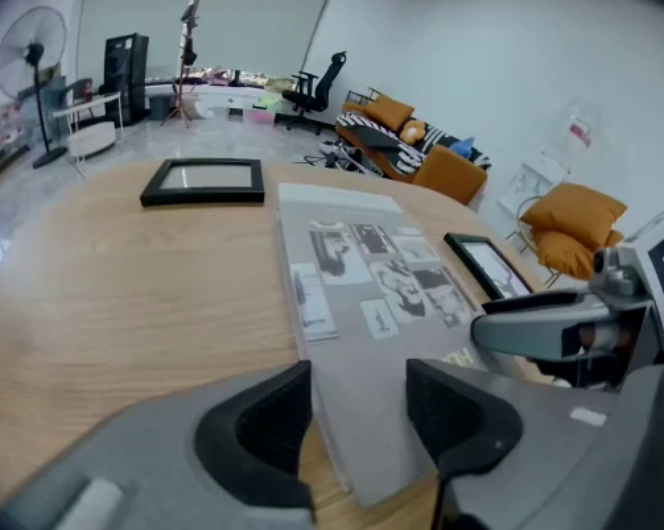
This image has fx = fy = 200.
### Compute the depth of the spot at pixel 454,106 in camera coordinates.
about 1.4 m

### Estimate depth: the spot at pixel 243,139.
about 1.8 m

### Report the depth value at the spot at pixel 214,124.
about 1.9 m

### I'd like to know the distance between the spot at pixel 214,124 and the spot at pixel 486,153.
about 2.8 m

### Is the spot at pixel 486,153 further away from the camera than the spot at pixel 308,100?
no

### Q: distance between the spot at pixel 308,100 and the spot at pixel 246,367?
about 3.0 m

